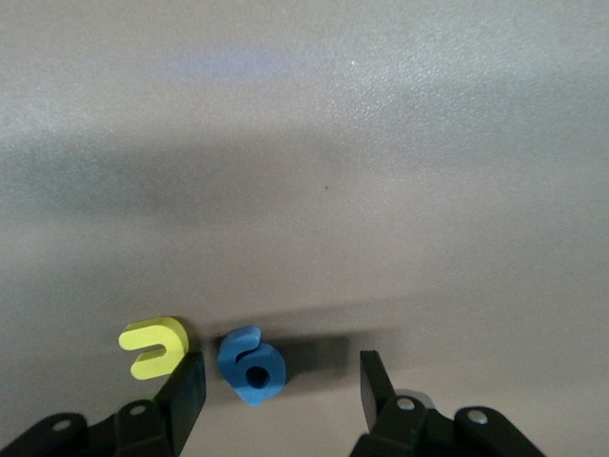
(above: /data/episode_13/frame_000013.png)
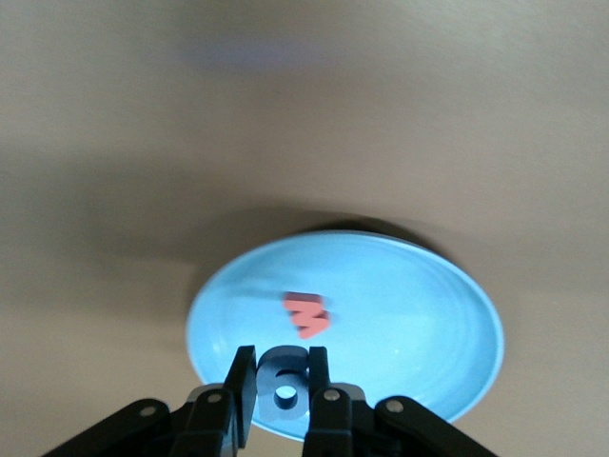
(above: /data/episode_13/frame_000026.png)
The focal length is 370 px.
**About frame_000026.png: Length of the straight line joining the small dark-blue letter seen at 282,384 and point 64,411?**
0.308m

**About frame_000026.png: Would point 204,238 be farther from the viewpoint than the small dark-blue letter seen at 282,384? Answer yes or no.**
yes

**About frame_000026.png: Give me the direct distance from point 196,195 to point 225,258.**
0.045m

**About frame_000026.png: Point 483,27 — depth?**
0.154m

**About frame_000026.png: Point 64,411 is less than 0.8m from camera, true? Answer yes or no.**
yes

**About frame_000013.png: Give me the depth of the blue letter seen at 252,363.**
0.155m

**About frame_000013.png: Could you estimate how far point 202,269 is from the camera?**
0.151m

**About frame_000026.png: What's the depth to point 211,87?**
0.176m

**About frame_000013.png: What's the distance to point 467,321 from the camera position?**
0.166m

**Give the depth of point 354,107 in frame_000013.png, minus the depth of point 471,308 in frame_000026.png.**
-0.081m

